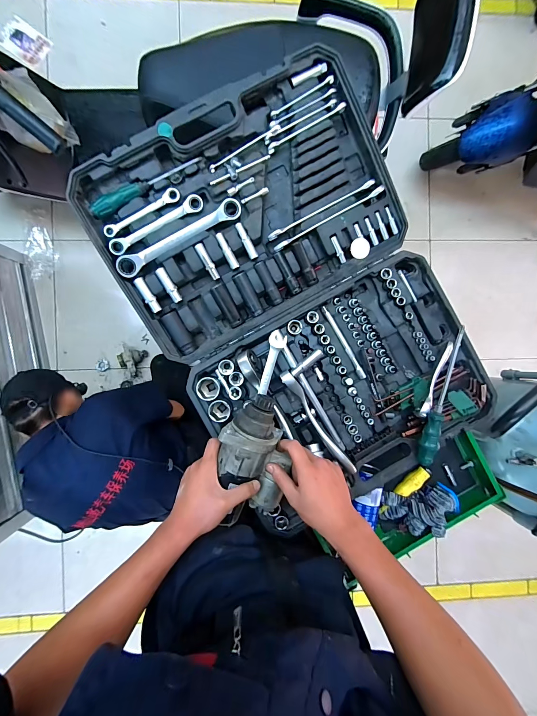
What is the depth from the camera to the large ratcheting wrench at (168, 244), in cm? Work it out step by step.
Edge pixels: (117, 272), (240, 205)
Actual size parallel to the image plane ≈ 23.7 cm
Size in the image = √((240 − 117)² + (272 − 205)²) = 140 px
Focal length ≈ 290 px
Distance = focal length × actual size / size in the image = 290 × 23.7 / 140 = 49.1 cm
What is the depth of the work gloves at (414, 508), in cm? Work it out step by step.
Edge pixels: (379, 510), (459, 510)
Actual size parallel to the image plane ≈ 16.5 cm
Size in the image = 459 − 379 = 80 px
Distance = focal length × actual size / size in the image = 290 × 16.5 / 80 = 59.8 cm
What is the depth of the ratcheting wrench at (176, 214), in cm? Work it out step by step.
Edge pixels: (110, 252), (201, 199)
Actual size parallel to the image plane ≈ 17.5 cm
Size in the image = √((201 − 110)² + (252 − 199)²) = 105 px
Distance = focal length × actual size / size in the image = 290 × 17.5 / 105 = 48.3 cm
